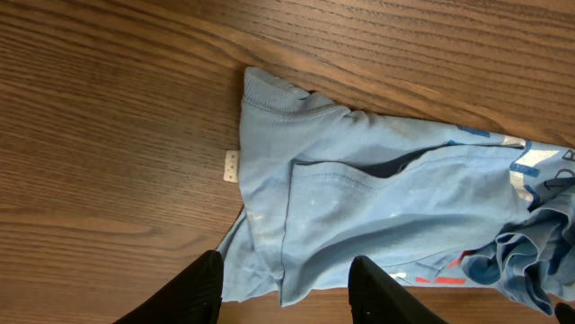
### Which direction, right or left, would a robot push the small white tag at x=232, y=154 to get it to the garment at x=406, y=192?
right

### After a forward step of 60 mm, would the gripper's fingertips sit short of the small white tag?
Yep.

